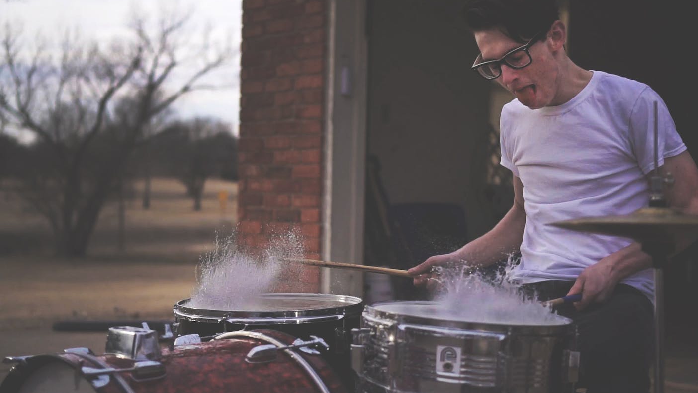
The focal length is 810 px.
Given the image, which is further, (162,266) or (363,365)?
(162,266)

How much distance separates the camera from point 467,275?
254cm

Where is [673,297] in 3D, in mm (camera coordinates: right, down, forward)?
(3124, 973, 7767)

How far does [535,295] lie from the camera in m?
2.01

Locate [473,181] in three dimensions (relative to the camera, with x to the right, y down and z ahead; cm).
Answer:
(125, -15, 812)

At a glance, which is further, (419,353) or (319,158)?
(319,158)

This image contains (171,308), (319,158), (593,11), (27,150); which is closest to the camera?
(319,158)

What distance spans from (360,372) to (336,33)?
329 centimetres

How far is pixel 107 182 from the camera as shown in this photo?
1668 cm

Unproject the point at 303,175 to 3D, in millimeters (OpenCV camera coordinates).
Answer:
(-288, -131, 5121)

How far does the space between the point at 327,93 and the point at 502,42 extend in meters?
2.88

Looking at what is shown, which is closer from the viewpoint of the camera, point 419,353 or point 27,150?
point 419,353

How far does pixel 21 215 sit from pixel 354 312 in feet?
49.7

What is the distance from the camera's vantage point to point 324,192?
5055mm

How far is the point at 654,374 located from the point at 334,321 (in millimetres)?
871

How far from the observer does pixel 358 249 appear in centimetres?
515

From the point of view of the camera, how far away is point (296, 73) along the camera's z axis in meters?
5.16

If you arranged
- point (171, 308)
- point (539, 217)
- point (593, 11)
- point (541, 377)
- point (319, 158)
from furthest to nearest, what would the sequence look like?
1. point (171, 308)
2. point (593, 11)
3. point (319, 158)
4. point (539, 217)
5. point (541, 377)

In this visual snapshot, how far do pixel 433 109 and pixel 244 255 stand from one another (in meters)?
5.67

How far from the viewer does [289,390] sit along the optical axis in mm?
2005

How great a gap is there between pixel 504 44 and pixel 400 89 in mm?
5597

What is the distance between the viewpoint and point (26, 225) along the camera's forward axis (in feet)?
53.5

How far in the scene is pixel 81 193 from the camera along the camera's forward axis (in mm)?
16272
